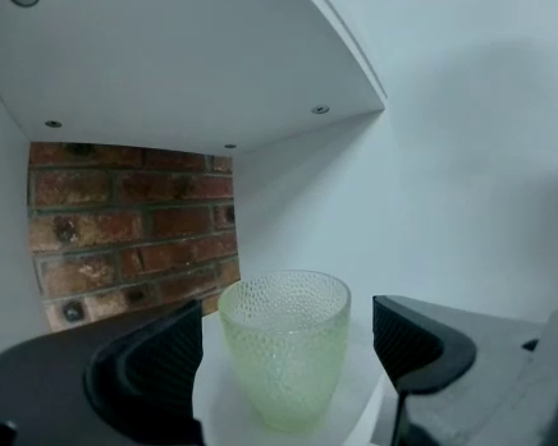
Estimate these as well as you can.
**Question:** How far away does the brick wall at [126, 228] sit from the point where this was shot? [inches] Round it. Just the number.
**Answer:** 10

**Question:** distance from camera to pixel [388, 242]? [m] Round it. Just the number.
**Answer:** 0.16

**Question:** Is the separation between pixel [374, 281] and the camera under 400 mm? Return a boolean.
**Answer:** True

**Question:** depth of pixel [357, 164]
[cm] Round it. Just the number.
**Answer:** 16

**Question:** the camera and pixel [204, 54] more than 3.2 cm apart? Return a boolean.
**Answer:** True

